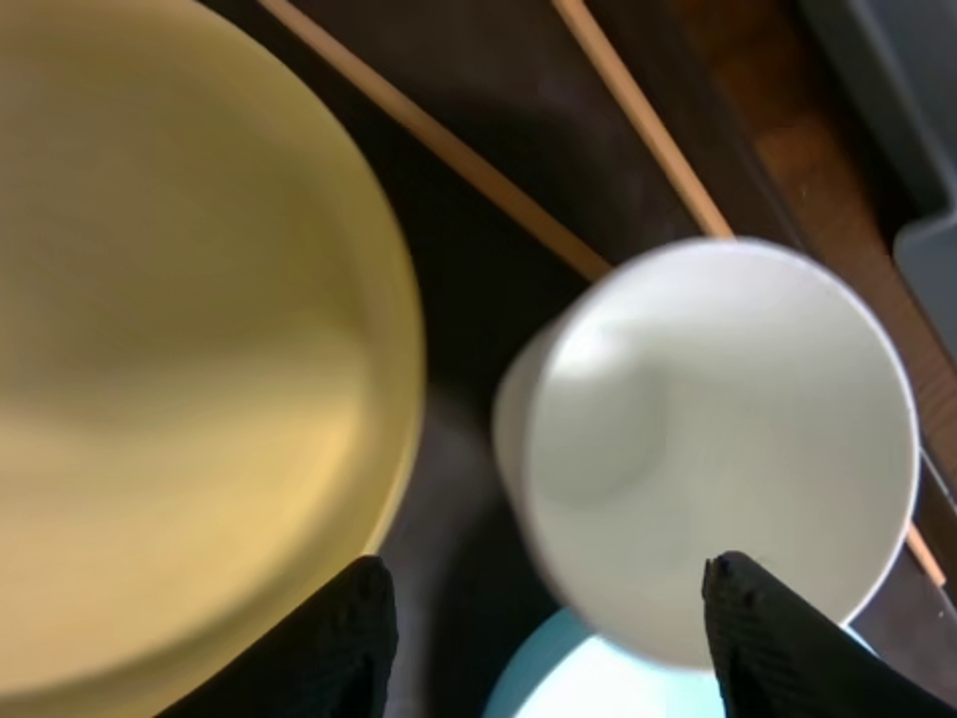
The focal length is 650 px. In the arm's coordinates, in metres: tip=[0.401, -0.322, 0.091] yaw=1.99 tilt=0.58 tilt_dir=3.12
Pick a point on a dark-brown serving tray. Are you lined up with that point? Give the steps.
Dark-brown serving tray: at (483, 58)
Going straight down, the gripper lands at: (452, 499)
Error right in the image ≈ 0.006 m
Error up in the image ≈ 0.126 m
Image right, in the arm's axes = (cos(yaw), sin(yaw)) = (cos(1.99), sin(1.99)) = (-0.407, 0.913)
Image up, in the arm's axes = (-sin(yaw), cos(yaw)) = (-0.913, -0.407)
Move = error right * image right + error up * image up = 0.006 * (-0.407, 0.913) + 0.126 * (-0.913, -0.407) = (-0.117, -0.046) m
New position = tip + move = (0.401, -0.322) + (-0.117, -0.046) = (0.284, -0.368) m
Length of the move = sqrt((-0.117)^2 + (-0.046)^2) = 0.126 m
Lined up (within 0.02 m)? 0.126 >= 0.02, so no
